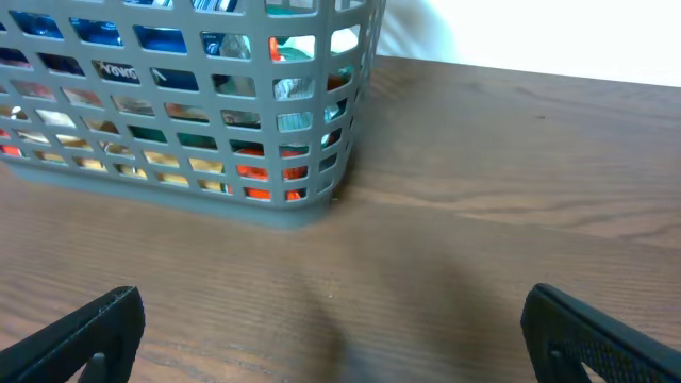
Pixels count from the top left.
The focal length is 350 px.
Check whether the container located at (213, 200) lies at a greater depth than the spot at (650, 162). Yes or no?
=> No.
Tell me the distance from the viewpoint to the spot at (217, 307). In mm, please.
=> Estimated at 246 millimeters.
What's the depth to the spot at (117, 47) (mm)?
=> Looks like 184 millimeters.
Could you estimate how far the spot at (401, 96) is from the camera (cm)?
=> About 48 centimeters from the camera.
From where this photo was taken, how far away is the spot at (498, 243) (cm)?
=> Around 30 centimeters.
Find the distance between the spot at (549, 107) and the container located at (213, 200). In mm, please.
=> Roughly 451 millimeters in a straight line.
